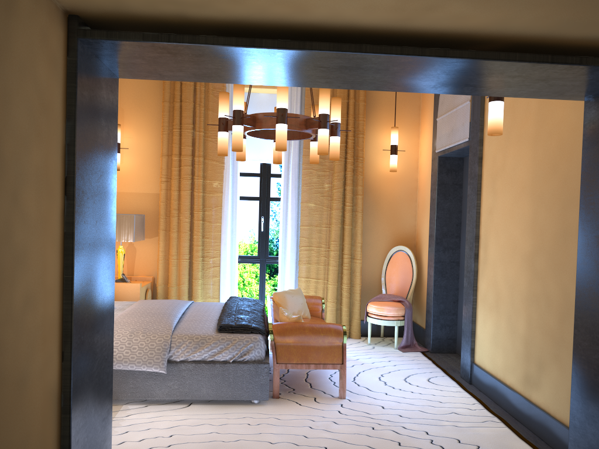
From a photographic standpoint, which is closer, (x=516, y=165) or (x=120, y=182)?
(x=516, y=165)

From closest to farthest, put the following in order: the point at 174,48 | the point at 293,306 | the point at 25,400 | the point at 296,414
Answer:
the point at 25,400 < the point at 174,48 < the point at 296,414 < the point at 293,306

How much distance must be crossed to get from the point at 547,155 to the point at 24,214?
321 centimetres

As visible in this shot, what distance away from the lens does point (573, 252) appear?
3207mm

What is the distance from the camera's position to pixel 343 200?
20.5 feet

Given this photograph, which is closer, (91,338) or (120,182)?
(91,338)

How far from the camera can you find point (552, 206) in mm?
3456

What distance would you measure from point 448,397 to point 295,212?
283cm

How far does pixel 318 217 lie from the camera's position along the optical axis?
624 cm

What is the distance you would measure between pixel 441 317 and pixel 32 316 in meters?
4.69

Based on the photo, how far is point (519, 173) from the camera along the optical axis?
392 cm

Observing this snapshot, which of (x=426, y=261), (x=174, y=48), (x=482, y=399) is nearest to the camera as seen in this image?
(x=174, y=48)

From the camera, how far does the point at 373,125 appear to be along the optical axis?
640cm

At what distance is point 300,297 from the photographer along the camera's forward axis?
212 inches

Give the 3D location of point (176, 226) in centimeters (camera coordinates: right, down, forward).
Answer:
(-143, -10, 606)

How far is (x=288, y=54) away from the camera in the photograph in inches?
84.2

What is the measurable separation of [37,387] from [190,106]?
15.3ft

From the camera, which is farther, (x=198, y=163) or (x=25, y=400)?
(x=198, y=163)

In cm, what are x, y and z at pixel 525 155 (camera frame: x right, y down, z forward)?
(167, -59, 384)

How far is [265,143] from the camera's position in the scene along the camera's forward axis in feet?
21.4

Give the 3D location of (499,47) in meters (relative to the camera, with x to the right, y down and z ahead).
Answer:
(0.86, -0.81, 2.24)

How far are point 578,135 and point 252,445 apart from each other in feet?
9.12

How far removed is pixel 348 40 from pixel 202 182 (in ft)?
13.5
